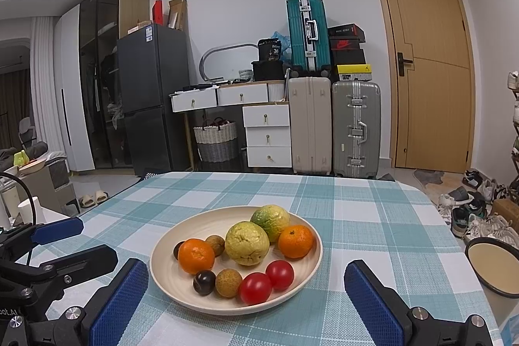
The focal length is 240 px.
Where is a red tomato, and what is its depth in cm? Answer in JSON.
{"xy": [255, 288], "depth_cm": 20.0}
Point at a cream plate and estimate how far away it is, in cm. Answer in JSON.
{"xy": [173, 281], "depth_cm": 24.7}
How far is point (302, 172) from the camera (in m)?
1.757
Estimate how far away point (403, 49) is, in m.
1.446
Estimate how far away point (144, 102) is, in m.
1.915
